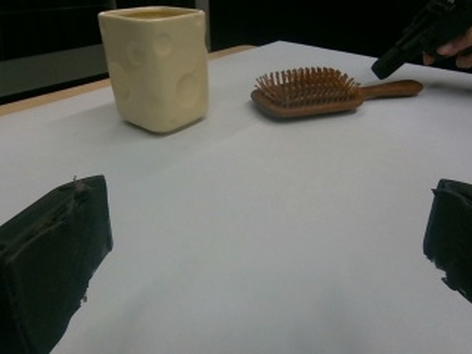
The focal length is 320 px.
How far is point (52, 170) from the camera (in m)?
0.278
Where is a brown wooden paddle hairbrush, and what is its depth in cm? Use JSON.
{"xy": [303, 92], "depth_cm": 36.7}
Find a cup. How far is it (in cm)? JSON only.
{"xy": [151, 34], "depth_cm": 27.2}
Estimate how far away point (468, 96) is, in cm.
43.9
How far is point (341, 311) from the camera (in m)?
0.169
